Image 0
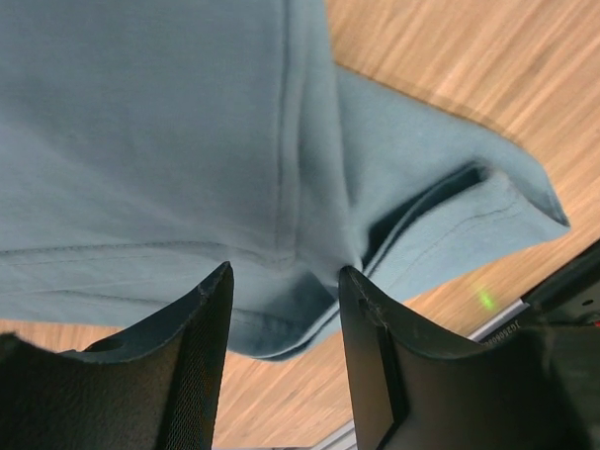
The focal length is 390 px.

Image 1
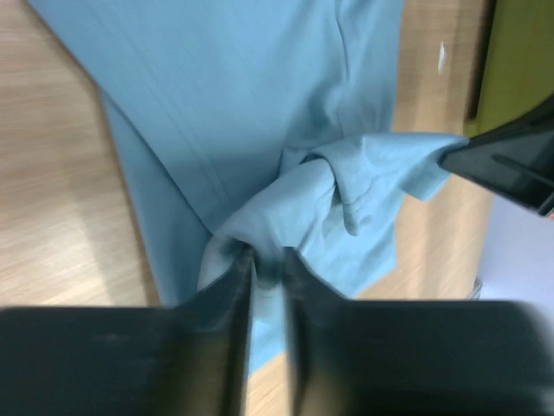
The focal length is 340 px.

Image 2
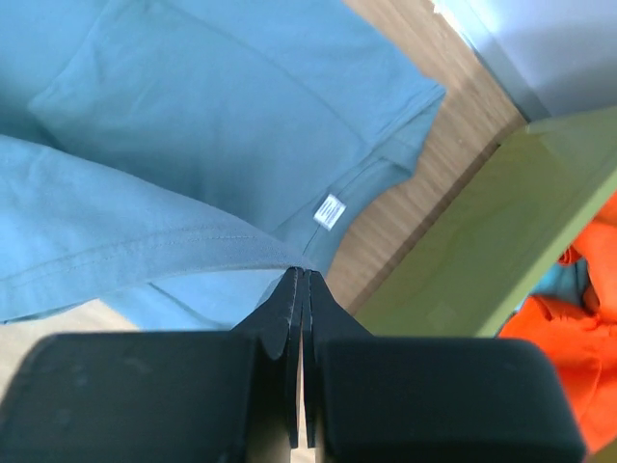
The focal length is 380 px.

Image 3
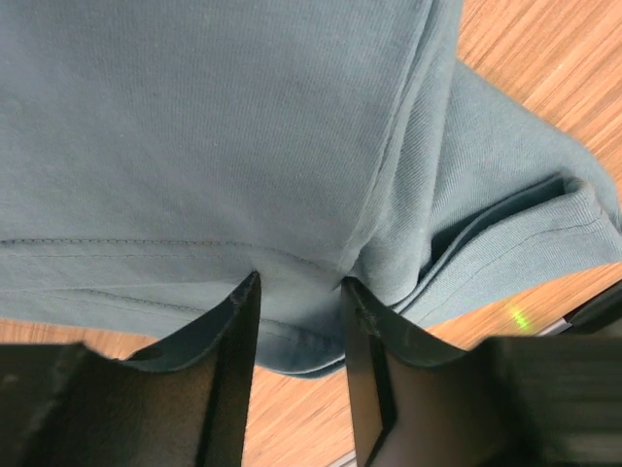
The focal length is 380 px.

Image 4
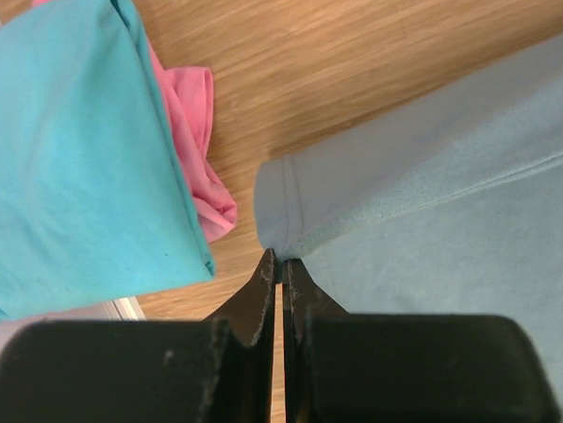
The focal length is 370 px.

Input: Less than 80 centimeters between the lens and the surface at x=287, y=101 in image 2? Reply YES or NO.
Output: YES
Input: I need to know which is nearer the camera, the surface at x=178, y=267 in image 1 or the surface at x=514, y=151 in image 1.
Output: The surface at x=178, y=267 in image 1 is nearer the lens.
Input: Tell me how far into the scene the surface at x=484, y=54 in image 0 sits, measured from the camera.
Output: Around 11.6 centimeters.
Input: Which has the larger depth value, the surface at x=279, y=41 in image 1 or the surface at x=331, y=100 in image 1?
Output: the surface at x=331, y=100 in image 1
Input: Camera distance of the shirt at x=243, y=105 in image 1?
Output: It's 21.6 centimeters away.
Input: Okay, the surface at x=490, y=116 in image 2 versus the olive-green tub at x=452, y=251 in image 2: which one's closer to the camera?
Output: Should be the olive-green tub at x=452, y=251 in image 2.
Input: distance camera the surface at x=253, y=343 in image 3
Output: Estimated at 12.6 centimeters.
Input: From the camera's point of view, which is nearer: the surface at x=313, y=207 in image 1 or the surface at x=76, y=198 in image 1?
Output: The surface at x=76, y=198 in image 1 is the nearer one.
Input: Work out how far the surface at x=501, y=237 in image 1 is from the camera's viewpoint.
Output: Approximately 72.1 centimeters.
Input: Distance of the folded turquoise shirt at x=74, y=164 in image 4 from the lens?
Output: Its depth is about 23.9 centimeters.
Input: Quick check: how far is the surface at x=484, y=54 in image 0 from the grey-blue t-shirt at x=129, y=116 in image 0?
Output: Roughly 10.6 centimeters.
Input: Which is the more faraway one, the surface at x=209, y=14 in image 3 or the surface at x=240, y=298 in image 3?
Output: That would be the surface at x=240, y=298 in image 3.
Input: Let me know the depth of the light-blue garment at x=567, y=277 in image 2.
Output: I'd say 36.4 centimeters.
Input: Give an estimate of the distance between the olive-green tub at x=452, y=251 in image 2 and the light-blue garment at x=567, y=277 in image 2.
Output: They're about 15.4 centimeters apart.
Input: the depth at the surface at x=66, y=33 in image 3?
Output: That's 7.6 centimeters.
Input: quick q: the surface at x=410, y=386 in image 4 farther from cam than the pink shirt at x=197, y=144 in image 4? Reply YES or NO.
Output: NO
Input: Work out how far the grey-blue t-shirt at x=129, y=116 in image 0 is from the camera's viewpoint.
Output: It's 11.0 centimeters away.
